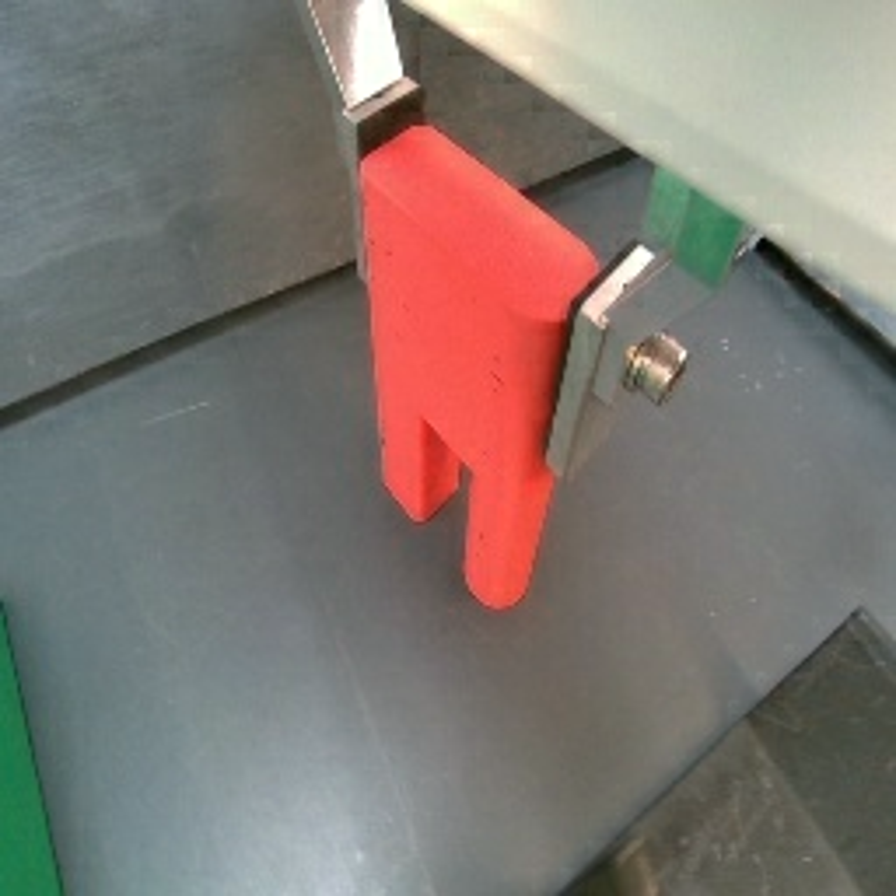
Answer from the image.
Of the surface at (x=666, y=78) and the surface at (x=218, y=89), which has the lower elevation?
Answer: the surface at (x=218, y=89)
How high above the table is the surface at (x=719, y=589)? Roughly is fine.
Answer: ~0 cm
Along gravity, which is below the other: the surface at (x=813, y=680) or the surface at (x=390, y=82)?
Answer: the surface at (x=813, y=680)
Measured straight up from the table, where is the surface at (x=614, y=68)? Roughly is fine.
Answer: ~14 cm
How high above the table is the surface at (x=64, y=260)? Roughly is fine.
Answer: ~3 cm
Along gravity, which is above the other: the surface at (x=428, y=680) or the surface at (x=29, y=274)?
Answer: the surface at (x=29, y=274)
